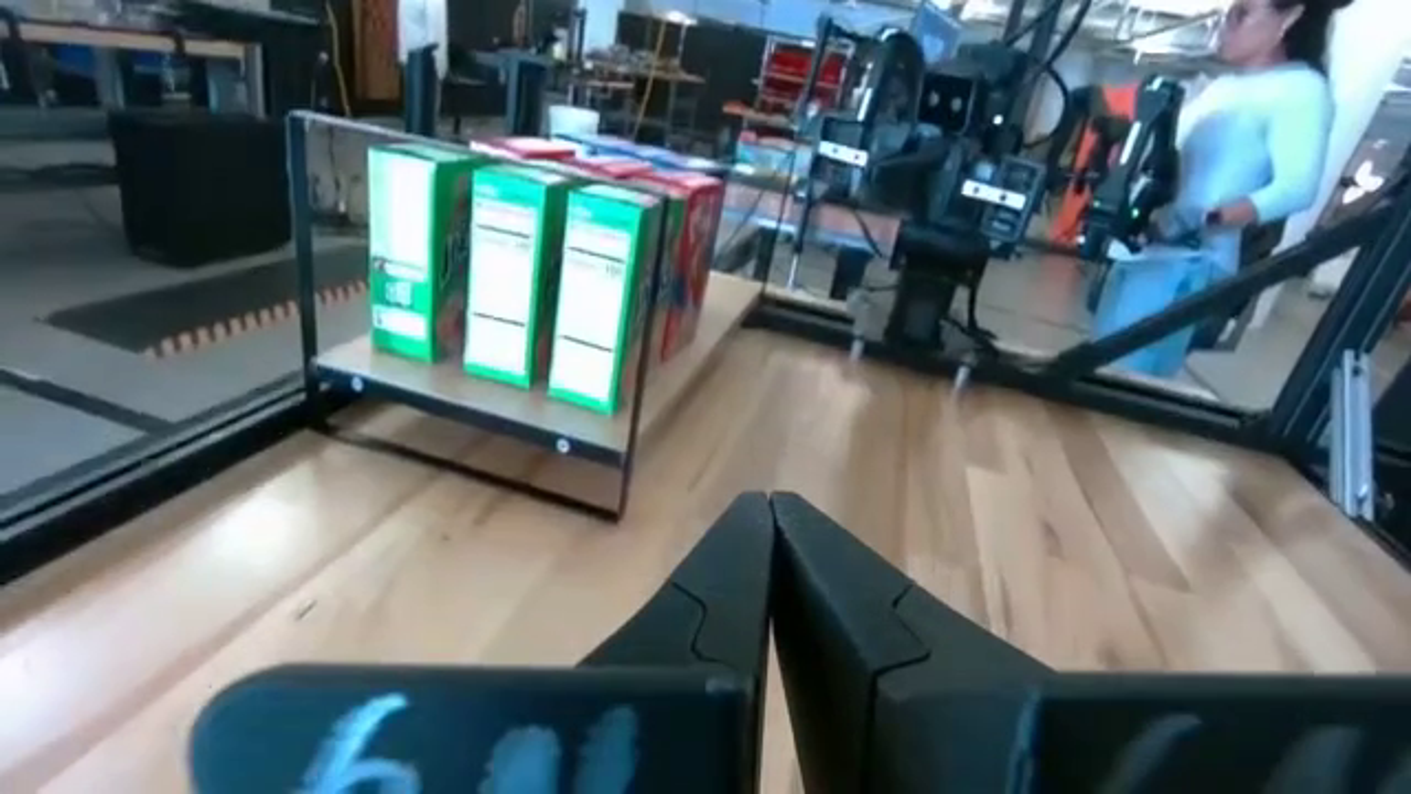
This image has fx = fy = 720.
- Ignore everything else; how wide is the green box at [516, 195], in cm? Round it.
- I'd put it at 5 cm.
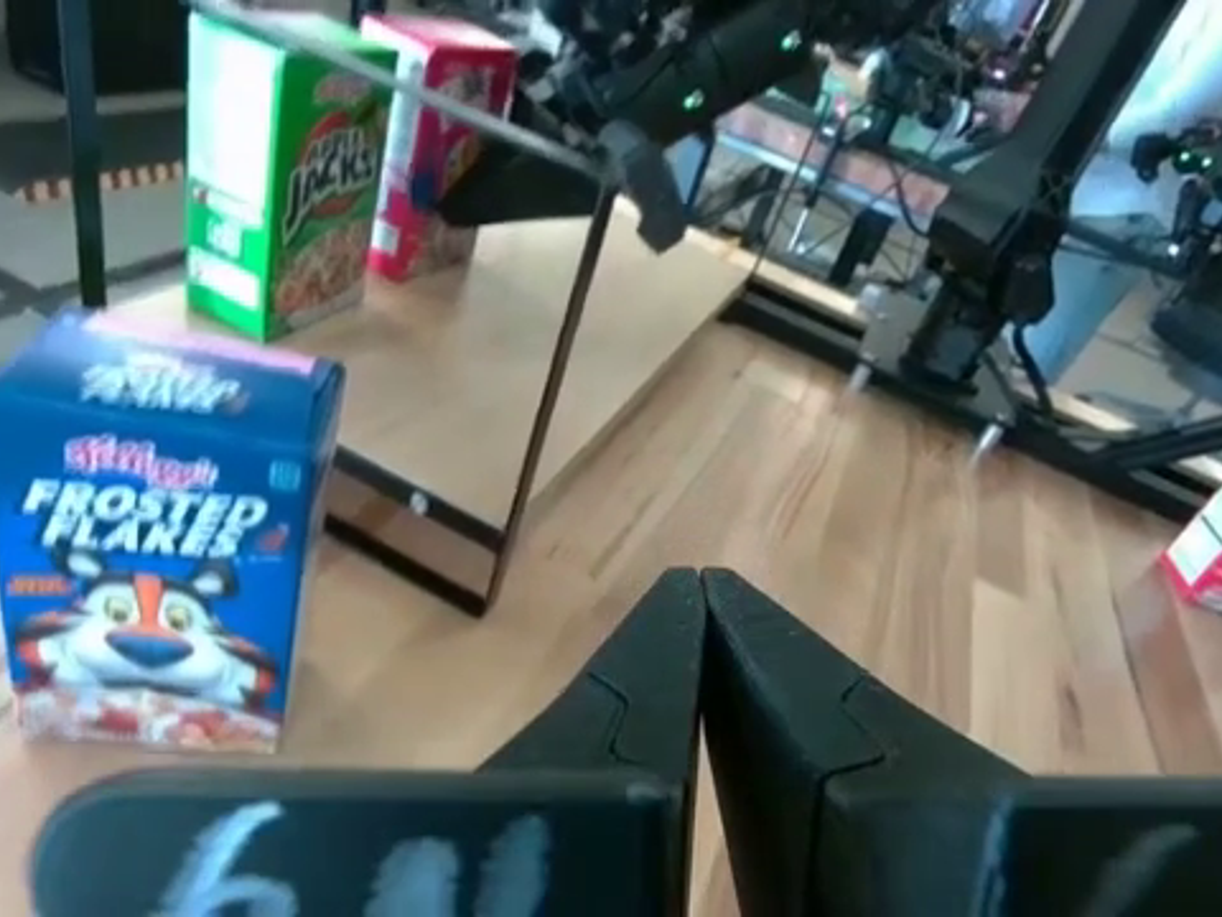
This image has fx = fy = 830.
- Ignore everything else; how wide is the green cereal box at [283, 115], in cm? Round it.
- I'd put it at 8 cm.
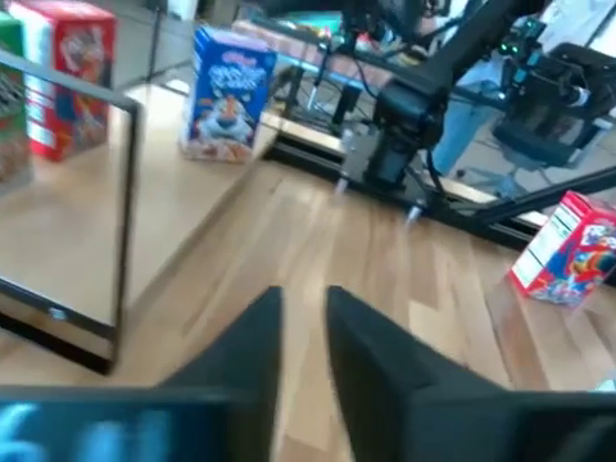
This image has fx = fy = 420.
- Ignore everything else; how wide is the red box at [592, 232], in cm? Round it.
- I'd put it at 8 cm.
